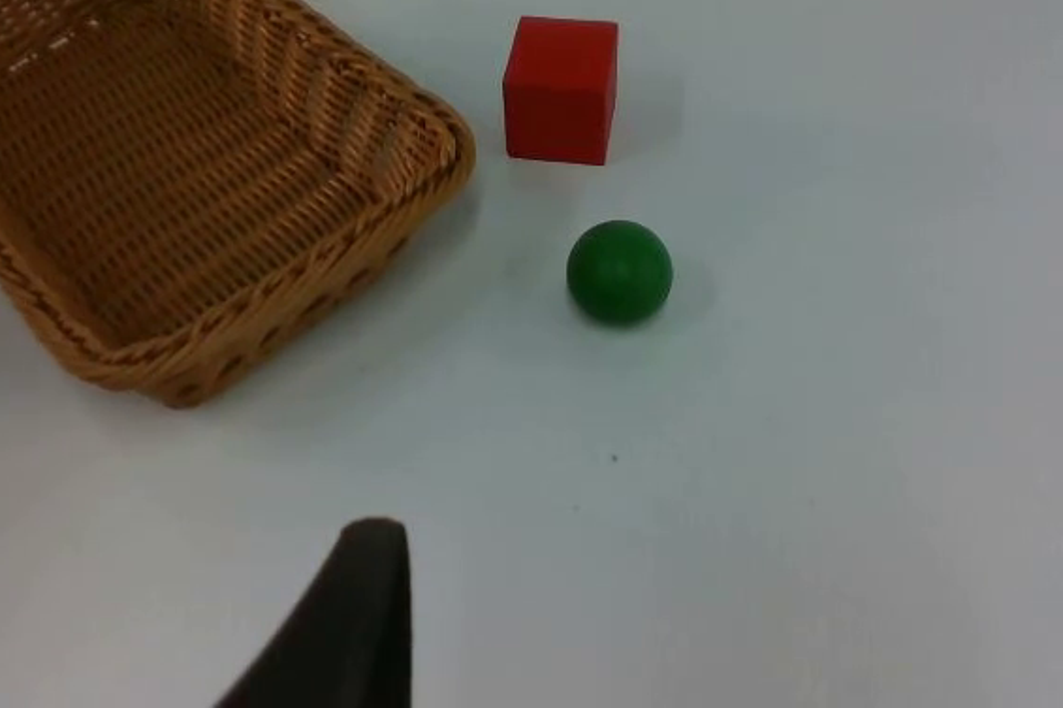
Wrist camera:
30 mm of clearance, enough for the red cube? no
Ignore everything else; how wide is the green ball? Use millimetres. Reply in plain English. The breadth of the green ball is about 42 mm.
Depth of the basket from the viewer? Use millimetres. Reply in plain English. From where the picture was taken, the basket is about 472 mm away.
